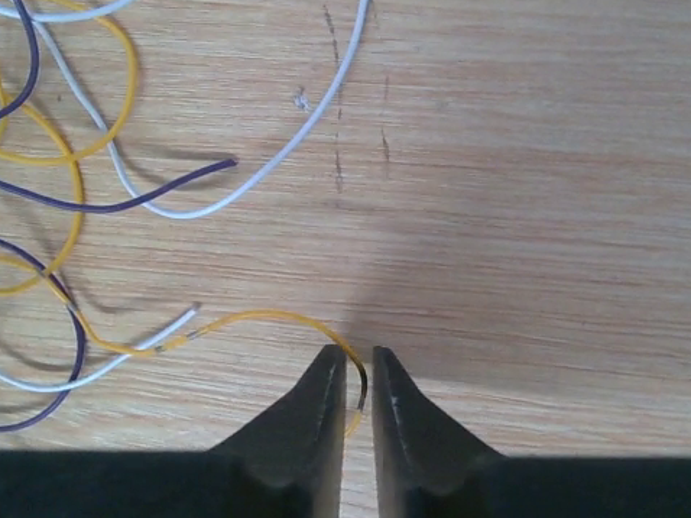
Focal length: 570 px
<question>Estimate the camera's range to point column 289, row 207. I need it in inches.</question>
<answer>6.0 inches</answer>
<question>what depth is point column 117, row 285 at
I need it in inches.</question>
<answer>6.5 inches</answer>
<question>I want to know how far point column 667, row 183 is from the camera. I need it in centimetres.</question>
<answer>13.3 centimetres</answer>
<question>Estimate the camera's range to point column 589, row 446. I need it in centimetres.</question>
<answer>14.3 centimetres</answer>
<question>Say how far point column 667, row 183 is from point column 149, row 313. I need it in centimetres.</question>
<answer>14.1 centimetres</answer>
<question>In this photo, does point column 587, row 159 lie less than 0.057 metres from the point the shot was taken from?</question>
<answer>nope</answer>
